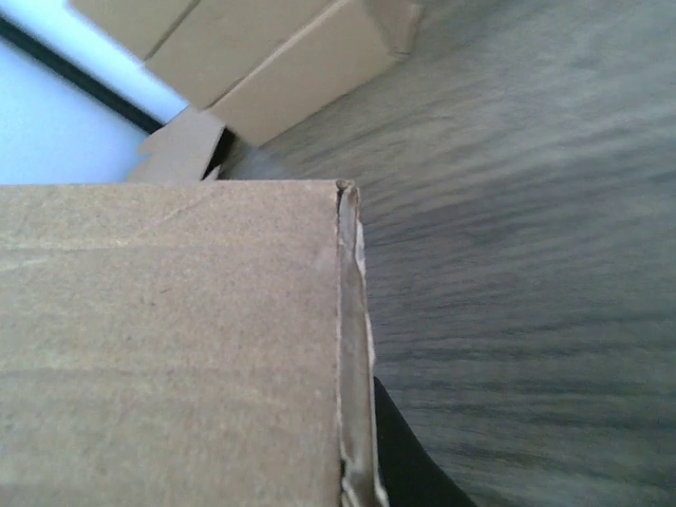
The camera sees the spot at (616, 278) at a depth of 148 millimetres.
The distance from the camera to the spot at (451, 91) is 256 millimetres.
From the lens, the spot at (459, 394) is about 168 millimetres away.
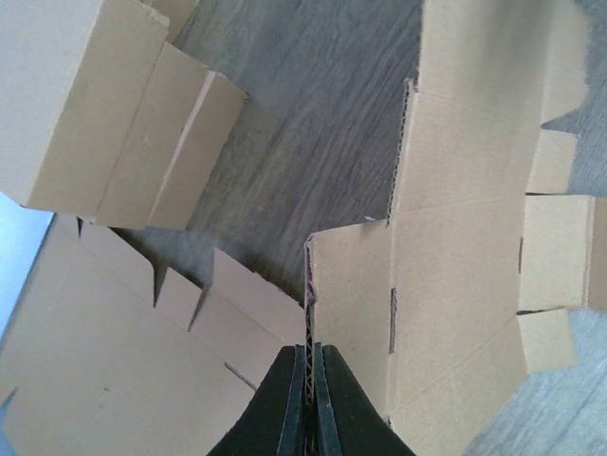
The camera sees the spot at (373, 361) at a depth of 143 millimetres.
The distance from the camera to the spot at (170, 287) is 447 millimetres.
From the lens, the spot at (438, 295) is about 178 millimetres away.
